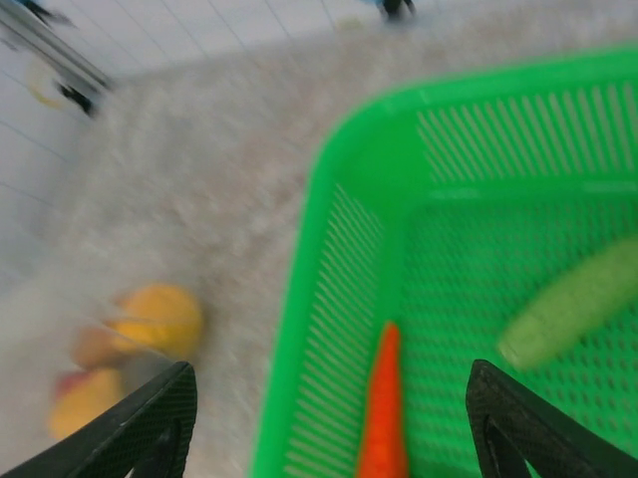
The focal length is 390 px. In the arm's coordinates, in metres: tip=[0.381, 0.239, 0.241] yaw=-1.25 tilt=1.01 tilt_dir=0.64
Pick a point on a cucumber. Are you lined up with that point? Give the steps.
Cucumber: at (599, 288)
Spot straight below the gripper: (469, 420)
Offset right in the image ≈ 0.090 m
Offset up in the image ≈ 0.068 m
Image right, in the arm's axes = (cos(yaw), sin(yaw)) = (cos(-1.25), sin(-1.25)) = (0.315, -0.949)
Image up, in the arm's axes = (-sin(yaw), cos(yaw)) = (0.949, 0.315)
Move = offset right × image right + offset up × image up = 0.090 × (0.315, -0.949) + 0.068 × (0.949, 0.315) = (0.093, -0.064) m
New position = tip + move = (0.381, 0.239) + (0.093, -0.064) = (0.474, 0.175) m
Length of the move = √(0.093² + (-0.064)²) = 0.113 m
Lined up (within 0.02 m)? 0.113 ≥ 0.02, so no
